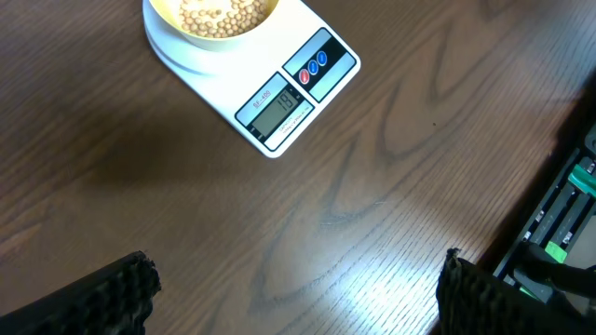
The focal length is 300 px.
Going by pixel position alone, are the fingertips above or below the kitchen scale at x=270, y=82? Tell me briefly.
The fingertips appear below the kitchen scale at x=270, y=82 in the image.
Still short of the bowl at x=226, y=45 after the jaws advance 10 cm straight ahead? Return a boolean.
true
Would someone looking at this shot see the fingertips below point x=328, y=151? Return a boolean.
True.
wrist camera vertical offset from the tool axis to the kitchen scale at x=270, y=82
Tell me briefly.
Jog 1.3 cm up.
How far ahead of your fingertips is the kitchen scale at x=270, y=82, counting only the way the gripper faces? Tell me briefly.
Approximately 25.1 cm.
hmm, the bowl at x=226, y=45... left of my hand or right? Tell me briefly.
The answer is left.
